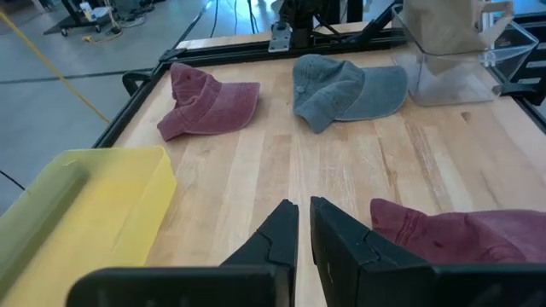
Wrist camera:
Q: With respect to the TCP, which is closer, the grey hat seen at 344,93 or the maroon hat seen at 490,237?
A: the maroon hat
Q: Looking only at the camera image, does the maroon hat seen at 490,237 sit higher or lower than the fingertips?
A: lower
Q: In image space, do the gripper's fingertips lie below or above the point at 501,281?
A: above
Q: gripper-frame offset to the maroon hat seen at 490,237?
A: right by 0.185 m, down by 0.099 m, forward by 0.112 m
